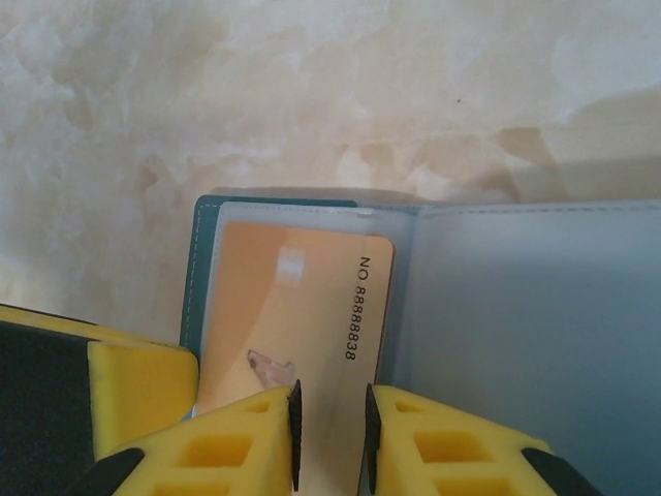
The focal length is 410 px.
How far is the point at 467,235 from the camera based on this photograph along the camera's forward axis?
0.092 m

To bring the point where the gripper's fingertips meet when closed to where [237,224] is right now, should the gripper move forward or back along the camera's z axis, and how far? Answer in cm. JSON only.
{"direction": "forward", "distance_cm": 2.7}

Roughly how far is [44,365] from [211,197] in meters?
0.072

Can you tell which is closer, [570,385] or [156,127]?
[570,385]

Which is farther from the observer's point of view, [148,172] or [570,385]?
[148,172]

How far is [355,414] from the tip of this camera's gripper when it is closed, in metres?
0.006

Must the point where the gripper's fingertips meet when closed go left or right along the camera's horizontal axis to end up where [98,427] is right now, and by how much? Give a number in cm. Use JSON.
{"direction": "left", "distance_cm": 5.2}

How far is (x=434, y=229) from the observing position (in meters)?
0.096

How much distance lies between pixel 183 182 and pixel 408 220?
90 mm

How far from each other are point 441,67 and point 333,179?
1.62 inches

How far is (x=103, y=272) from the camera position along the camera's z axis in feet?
0.545

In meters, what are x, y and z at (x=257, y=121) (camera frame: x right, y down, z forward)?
(-0.024, -0.043, 0.134)

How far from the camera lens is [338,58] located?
122 mm

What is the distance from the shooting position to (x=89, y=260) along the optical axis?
172mm

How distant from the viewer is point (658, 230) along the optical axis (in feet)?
0.253

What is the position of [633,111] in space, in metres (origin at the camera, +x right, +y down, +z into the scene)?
(0.064, -0.030, 0.085)

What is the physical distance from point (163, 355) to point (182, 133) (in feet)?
0.278

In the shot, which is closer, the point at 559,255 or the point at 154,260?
the point at 559,255

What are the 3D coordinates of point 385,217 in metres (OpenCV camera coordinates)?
(0.013, -0.008, 0.098)

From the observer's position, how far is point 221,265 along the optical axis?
0.122 m

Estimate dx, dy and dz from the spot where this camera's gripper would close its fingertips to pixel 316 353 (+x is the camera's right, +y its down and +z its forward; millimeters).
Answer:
(-4, -10, 8)

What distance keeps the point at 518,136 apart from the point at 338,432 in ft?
0.269

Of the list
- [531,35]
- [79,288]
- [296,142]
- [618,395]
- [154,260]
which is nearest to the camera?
[618,395]

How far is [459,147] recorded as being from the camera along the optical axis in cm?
10.2

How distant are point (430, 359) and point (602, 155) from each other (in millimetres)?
58

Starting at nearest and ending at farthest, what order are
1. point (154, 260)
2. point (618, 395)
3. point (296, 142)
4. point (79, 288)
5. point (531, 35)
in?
1. point (618, 395)
2. point (531, 35)
3. point (296, 142)
4. point (154, 260)
5. point (79, 288)

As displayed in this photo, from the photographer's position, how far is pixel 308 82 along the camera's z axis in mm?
126
